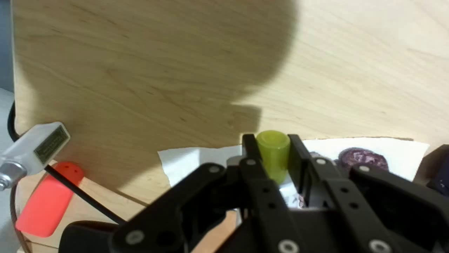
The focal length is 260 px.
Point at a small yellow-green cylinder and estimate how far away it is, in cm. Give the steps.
Location: (273, 140)
Edge pixels: (270, 130), (284, 180)
Size in pixels = √((284 - 270)² + (180 - 130)²) = 52 px
True size ≈ 3.3 cm
Distance from the camera = focal length · true size / size in pixels = 260 · 3.3 / 52 = 16.5 cm
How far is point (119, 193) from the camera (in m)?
0.328
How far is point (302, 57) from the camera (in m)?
0.223
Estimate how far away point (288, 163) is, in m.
0.164
